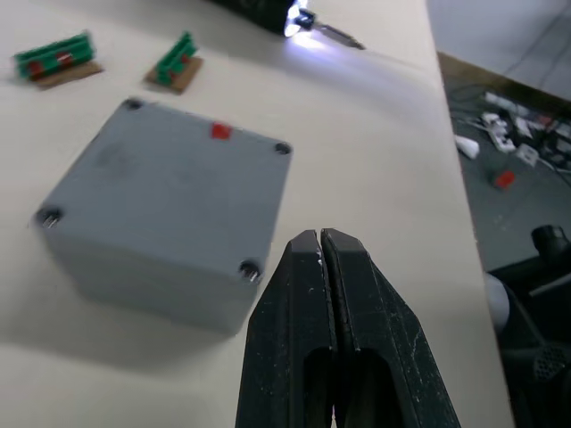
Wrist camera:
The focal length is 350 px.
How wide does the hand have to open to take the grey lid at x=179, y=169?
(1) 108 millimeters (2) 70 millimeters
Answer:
(2) 70 millimeters
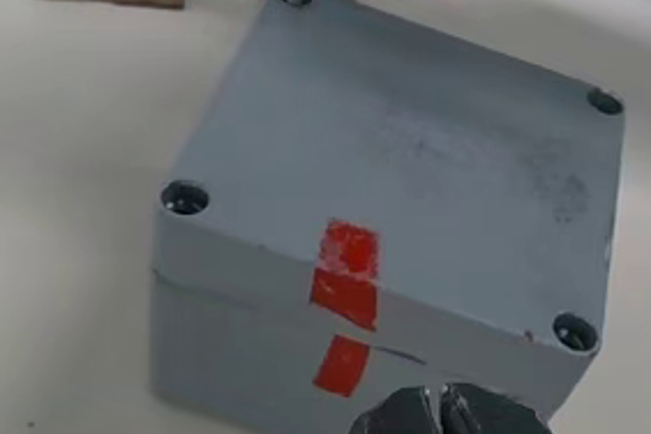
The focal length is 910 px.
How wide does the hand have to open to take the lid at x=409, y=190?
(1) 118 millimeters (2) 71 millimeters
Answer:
(2) 71 millimeters
